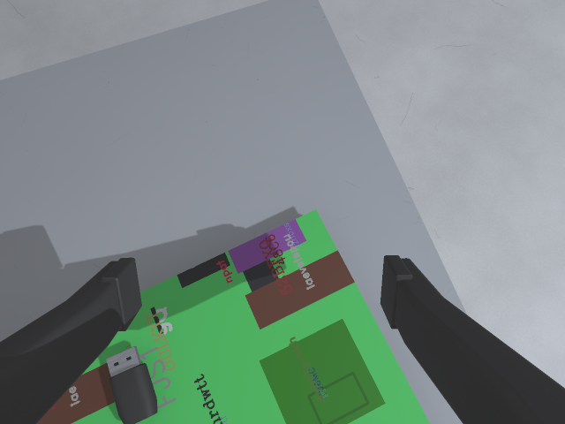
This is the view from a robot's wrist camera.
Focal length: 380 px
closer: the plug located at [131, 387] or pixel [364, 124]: plug located at [131, 387]
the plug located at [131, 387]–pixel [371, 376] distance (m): 0.111
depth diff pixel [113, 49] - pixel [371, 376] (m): 0.075
